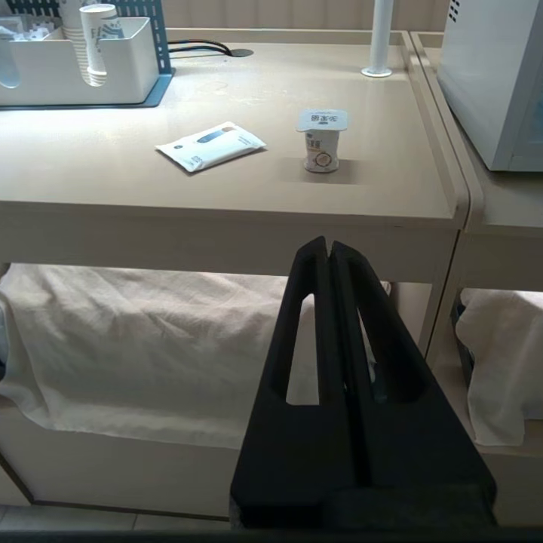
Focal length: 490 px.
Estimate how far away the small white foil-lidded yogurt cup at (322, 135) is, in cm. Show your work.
Actual span ≈ 7.8 cm
Opposite edges: (322, 109), (322, 172)
Span in pixels = 172 - 109 = 63 px
Distance = focal length × actual span / span in pixels = 490 × 7.8 / 63 = 60.7 cm
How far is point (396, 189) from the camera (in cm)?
59.7
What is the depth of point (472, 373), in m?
0.94
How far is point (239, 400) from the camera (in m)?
0.91
